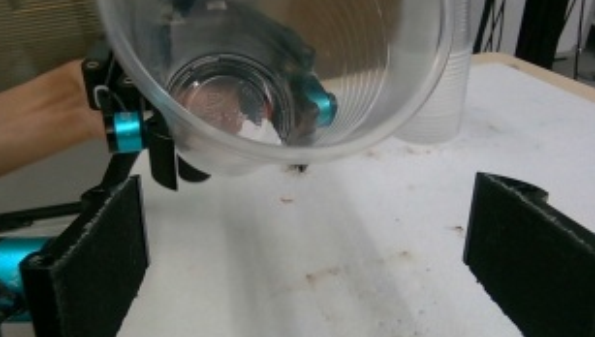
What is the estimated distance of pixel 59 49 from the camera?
2.036 m

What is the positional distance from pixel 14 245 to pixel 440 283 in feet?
0.841

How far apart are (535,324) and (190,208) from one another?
0.315m

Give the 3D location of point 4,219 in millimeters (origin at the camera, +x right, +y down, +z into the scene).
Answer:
(-1087, 190, 1466)

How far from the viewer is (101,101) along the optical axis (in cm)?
17.1

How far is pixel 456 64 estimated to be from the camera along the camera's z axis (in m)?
0.392

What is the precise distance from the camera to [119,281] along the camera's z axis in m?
0.079

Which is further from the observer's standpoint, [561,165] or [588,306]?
[561,165]

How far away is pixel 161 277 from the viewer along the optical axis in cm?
29.4

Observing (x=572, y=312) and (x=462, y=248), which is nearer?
(x=572, y=312)

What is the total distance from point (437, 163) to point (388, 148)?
0.052 metres

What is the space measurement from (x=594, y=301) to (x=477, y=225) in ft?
0.112

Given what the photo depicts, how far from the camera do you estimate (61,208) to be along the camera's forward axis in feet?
5.168

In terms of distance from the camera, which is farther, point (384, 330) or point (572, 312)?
point (384, 330)

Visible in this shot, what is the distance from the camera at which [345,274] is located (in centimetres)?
28.6

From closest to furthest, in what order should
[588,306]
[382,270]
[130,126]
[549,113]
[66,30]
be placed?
[588,306], [130,126], [382,270], [549,113], [66,30]

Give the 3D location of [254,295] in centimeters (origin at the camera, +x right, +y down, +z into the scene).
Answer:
(-2.8, 8.4, 27.5)

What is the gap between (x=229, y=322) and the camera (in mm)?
257

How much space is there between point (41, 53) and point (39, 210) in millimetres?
936

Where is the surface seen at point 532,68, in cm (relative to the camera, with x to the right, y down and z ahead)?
(33.6, -14.4, 64.0)

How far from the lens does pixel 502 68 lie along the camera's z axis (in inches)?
23.09

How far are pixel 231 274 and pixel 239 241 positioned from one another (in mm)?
35

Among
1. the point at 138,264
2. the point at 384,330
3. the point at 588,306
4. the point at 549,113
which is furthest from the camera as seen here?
the point at 549,113
